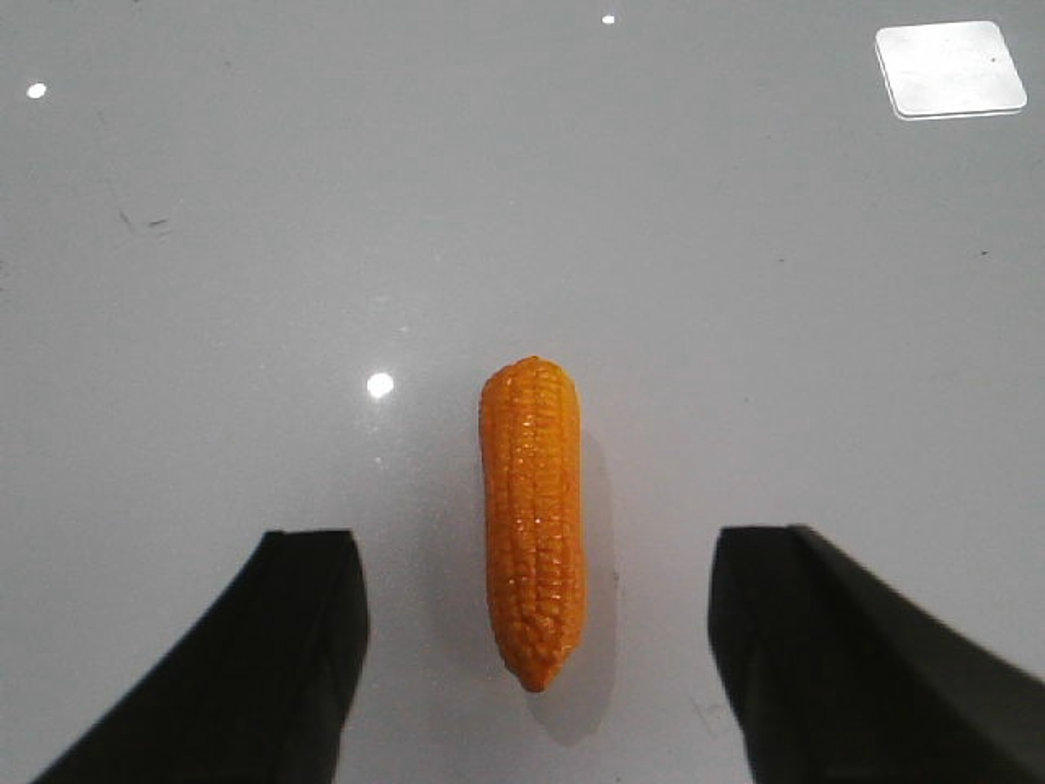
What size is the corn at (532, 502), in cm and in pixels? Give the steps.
True size ~ 13.4 cm
Edge pixels: (527, 360), (540, 689)
Size in the image = sqrt((540 - 527)**2 + (689 - 360)**2) = 329 px
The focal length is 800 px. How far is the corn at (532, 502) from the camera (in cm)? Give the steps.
Distance = focal length * true size / size in the image = 800 * 13.4 / 329 = 32.6 cm
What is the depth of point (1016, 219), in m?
0.416
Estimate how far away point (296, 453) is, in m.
0.387
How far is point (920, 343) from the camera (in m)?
0.385
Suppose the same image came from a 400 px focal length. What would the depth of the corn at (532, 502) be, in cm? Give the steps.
Distance = focal length * true size / size in the image = 400 * 13.4 / 329 = 16.3 cm
